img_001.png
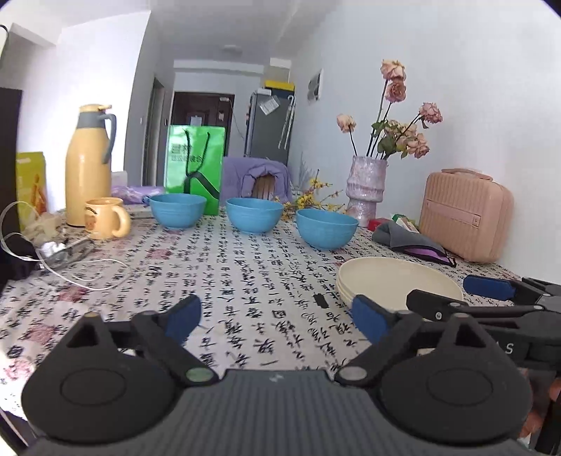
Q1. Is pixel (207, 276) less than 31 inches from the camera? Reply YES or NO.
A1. YES

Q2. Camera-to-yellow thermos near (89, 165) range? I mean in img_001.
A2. approximately 19.5 inches

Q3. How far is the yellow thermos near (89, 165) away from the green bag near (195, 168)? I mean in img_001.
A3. approximately 12.4 inches

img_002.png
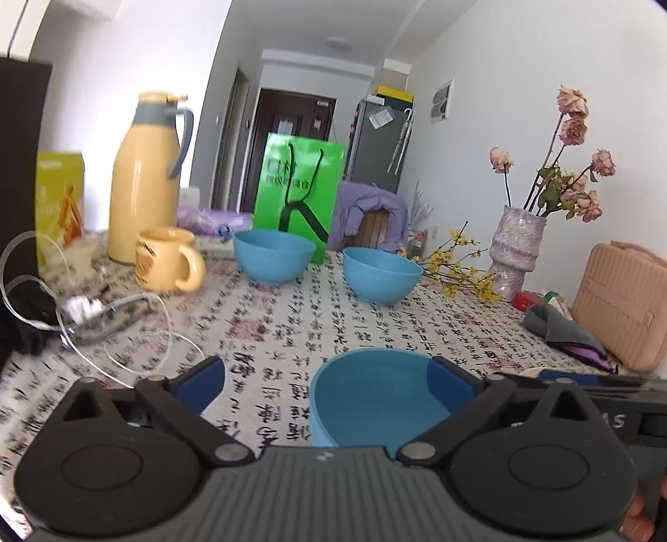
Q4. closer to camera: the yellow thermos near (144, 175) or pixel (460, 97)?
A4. the yellow thermos near (144, 175)

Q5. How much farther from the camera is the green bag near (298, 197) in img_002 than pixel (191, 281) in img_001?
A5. 11.9 inches

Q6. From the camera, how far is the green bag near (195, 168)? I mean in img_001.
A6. approximately 28.9 inches

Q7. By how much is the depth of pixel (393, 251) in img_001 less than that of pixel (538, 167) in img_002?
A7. 18.7 inches

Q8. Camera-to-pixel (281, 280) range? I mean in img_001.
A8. approximately 16.2 inches

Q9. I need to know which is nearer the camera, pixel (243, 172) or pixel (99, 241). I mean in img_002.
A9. pixel (99, 241)

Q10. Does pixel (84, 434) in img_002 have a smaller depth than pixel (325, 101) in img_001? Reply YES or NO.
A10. YES

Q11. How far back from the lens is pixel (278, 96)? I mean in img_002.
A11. approximately 171.0 inches

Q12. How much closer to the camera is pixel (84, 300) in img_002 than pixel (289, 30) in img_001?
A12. 85.0 inches

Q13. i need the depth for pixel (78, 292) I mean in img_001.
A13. approximately 10.7 inches

